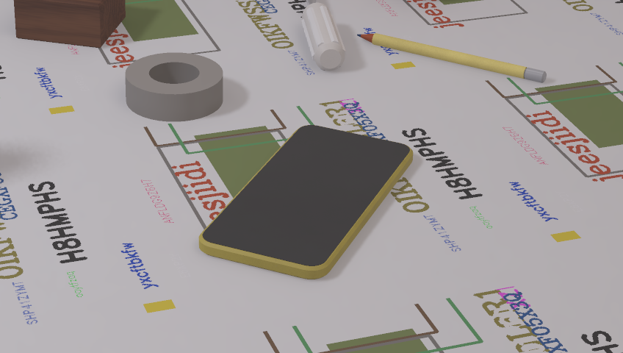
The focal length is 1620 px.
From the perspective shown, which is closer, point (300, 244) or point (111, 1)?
point (300, 244)

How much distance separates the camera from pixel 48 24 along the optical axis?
1.097 meters

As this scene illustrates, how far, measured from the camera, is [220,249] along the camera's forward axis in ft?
2.829

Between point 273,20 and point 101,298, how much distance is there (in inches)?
14.65

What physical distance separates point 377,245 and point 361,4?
1.105ft

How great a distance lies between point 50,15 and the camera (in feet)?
3.587

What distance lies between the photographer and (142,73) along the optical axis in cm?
102.1

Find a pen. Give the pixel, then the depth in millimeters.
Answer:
(455, 56), 1088 millimeters

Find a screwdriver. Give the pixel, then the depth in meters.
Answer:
(322, 36), 1.076 meters

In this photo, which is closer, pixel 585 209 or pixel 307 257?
pixel 307 257

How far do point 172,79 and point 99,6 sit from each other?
8.3cm

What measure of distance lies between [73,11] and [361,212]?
297 mm

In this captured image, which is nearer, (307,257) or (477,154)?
(307,257)

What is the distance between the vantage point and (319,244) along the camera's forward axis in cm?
86.7

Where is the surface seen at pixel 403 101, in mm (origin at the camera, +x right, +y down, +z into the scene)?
(59, -48, 1040)

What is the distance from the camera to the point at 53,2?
3.569 ft

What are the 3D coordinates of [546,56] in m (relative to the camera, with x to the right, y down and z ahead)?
(0.161, -0.082, 1.108)

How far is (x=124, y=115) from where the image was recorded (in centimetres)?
101.2

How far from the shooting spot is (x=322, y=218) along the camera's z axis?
0.890m
